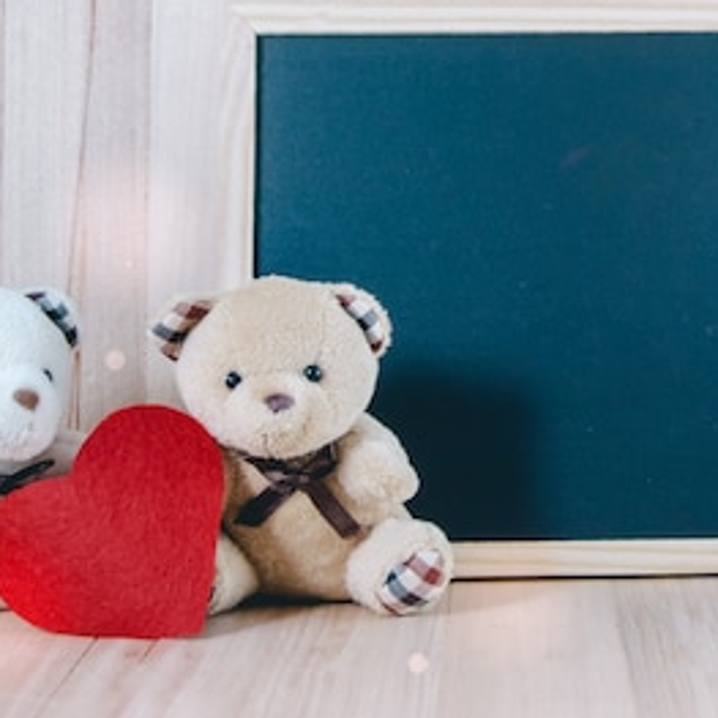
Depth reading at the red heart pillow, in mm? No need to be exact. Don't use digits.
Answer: Seven hundred sixty-eight millimetres
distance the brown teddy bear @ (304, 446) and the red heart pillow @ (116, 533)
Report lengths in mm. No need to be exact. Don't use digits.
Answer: Sixty-nine millimetres
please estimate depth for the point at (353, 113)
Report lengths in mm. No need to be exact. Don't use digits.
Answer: Eight hundred sixty-two millimetres
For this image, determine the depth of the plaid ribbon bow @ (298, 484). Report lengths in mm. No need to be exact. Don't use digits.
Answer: Eight hundred five millimetres
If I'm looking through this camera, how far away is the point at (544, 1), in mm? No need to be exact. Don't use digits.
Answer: Eight hundred sixty-three millimetres
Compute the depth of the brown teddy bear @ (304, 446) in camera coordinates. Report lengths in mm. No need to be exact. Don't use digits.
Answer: Seven hundred ninety-three millimetres
